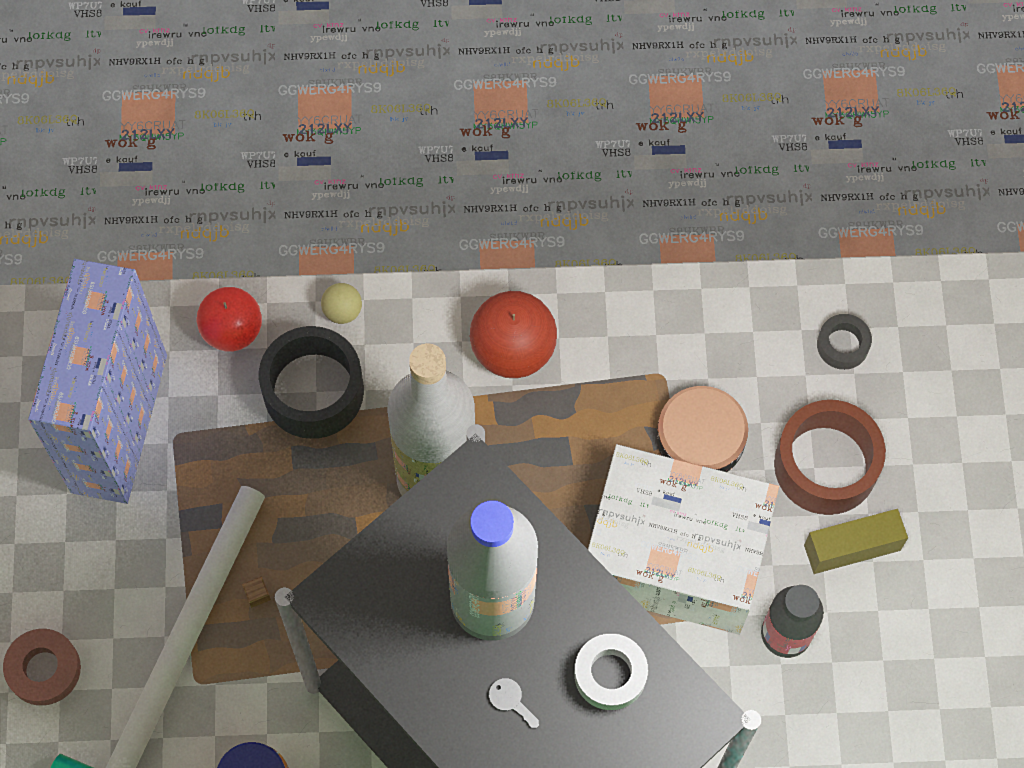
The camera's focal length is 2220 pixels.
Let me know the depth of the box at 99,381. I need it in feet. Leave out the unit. 6.3
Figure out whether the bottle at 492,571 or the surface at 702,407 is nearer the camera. bottle at 492,571
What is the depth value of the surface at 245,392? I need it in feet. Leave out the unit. 7.0
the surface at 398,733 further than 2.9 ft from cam yep
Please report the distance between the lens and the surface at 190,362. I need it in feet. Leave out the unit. 7.0
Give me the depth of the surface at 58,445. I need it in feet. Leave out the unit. 6.4
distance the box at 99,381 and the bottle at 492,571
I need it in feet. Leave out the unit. 1.6
